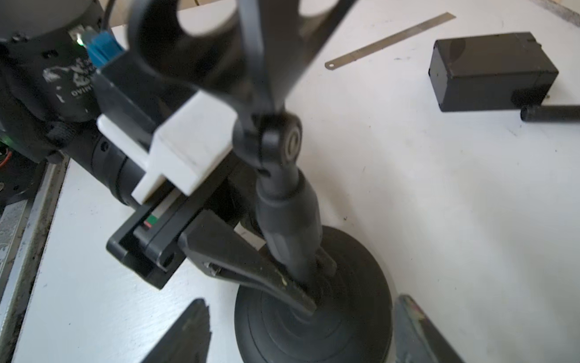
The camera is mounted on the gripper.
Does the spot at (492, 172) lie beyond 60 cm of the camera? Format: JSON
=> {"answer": false}
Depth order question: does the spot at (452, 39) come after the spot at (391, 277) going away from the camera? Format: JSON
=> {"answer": true}
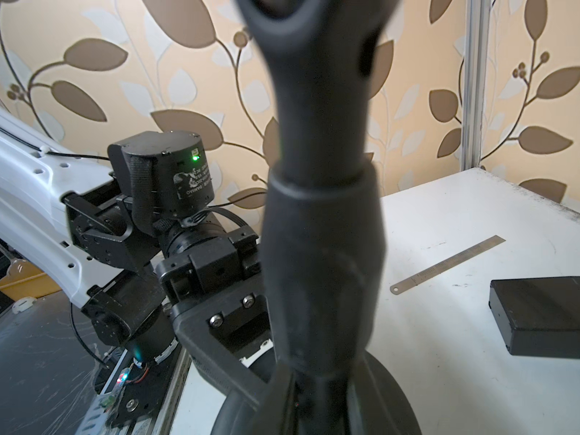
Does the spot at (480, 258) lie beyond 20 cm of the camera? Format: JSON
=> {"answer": true}
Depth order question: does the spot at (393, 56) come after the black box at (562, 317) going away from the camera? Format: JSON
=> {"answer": true}
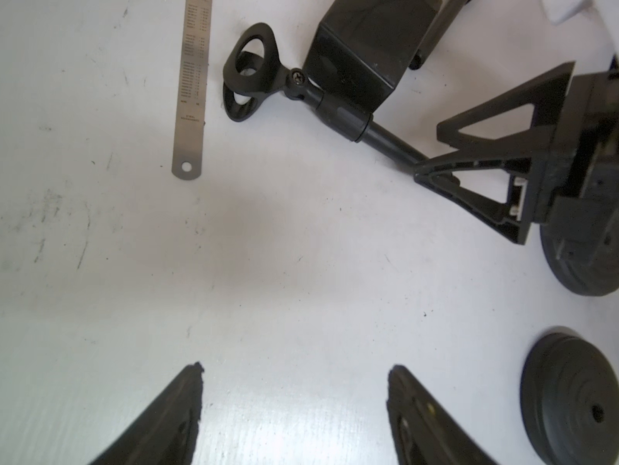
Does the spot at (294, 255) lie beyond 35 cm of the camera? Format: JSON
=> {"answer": false}
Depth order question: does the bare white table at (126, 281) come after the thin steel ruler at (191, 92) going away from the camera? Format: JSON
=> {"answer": false}
